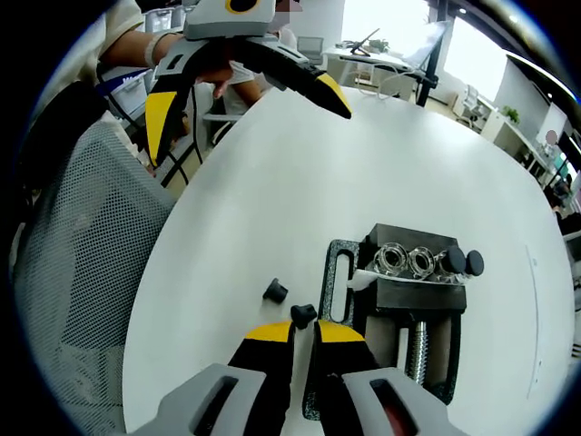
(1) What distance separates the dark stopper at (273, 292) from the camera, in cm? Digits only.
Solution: 13.3
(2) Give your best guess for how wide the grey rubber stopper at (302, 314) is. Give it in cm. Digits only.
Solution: 1.8
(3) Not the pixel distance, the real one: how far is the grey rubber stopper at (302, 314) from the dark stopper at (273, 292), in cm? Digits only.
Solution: 2.7
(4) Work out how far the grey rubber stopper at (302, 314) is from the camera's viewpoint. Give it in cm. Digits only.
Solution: 12.6
